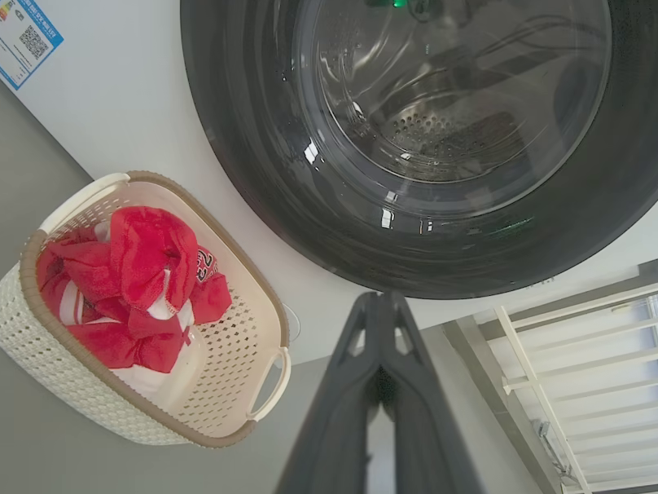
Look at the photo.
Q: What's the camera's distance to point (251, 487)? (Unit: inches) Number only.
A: 24.5
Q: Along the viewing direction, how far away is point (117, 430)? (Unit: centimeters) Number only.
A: 47.9
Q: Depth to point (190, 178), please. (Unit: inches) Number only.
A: 22.2
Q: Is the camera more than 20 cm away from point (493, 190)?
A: Yes.
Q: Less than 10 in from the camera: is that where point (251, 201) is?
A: No.
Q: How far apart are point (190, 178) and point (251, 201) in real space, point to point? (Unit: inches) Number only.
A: 3.9
